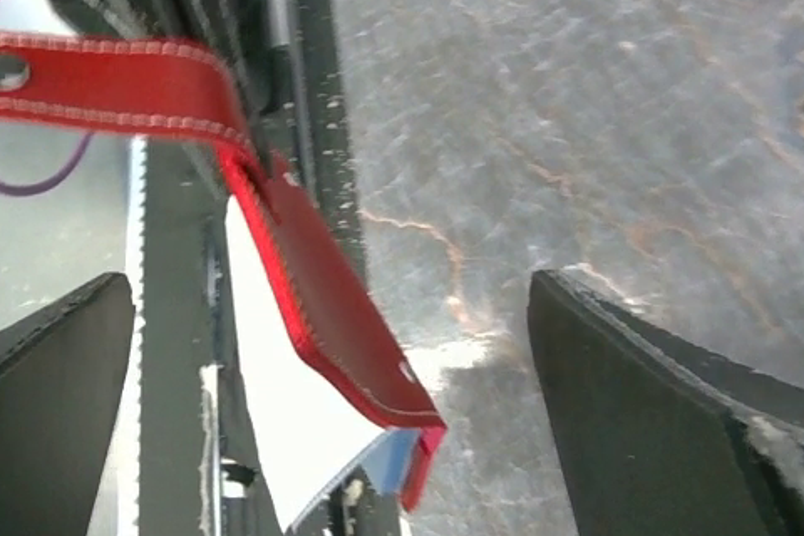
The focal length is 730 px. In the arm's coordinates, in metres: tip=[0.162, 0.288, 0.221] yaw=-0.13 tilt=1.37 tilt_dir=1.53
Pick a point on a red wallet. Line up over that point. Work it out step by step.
Red wallet: pixel (106, 86)
Where the gripper would land: (331, 285)
Gap right in the picture ≈ -0.019 m
Gap up in the picture ≈ 0.022 m
Picture right, in the arm's axes = (cos(yaw), sin(yaw)) = (cos(-0.13), sin(-0.13)) = (0.992, -0.130)
Picture up, in the arm's axes = (-sin(yaw), cos(yaw)) = (0.130, 0.992)
Move = gap right × picture right + gap up × picture up = -0.019 × (0.992, -0.130) + 0.022 × (0.130, 0.992) = (-0.016, 0.024) m
New position = tip + move = (0.162, 0.288) + (-0.016, 0.024) = (0.146, 0.312) m
Length of the move = √((-0.016)² + 0.024²) = 0.029 m
Already lined up (within 0.02 m)? 0.029 ≥ 0.02, so no
